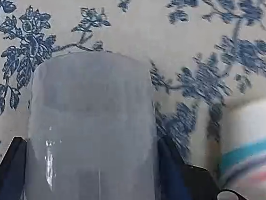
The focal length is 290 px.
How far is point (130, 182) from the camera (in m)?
0.097
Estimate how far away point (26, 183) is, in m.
0.103
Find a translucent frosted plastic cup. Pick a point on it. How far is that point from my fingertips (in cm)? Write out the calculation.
Where the fingertips would meet: at (92, 145), depth ≈ 13.1 cm
Translucent frosted plastic cup: at (91, 164), depth ≈ 9.8 cm
Ahead = object depth - fingertip depth = 9.8 - 13.1 = -3.3 cm
Right of the fingertips ≈ 0.0 cm
Down from the fingertips ≈ -0.1 cm
Total distance = √(ahead² + right² + down²) = √((-3.3)² + 0.0² + (-0.1)²) = 3.3 cm
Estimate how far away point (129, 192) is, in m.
0.095
